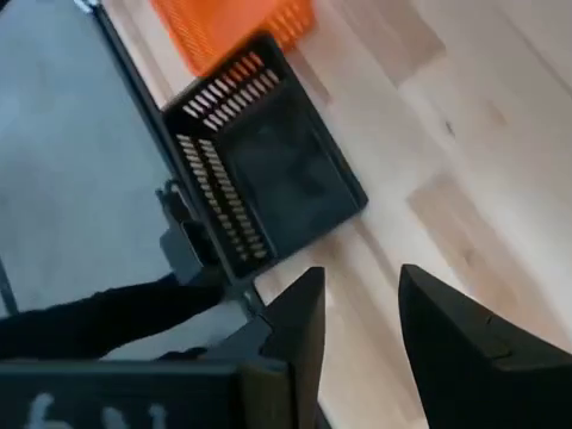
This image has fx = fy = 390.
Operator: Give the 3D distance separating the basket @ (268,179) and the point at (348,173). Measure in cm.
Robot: 7.7
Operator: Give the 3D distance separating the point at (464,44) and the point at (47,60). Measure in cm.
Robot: 233.7
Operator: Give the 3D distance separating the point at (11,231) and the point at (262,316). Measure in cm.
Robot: 242.2
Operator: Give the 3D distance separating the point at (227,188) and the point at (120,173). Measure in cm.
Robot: 156.4
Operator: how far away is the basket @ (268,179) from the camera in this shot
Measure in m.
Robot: 0.342
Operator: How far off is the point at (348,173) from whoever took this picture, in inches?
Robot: 11.7
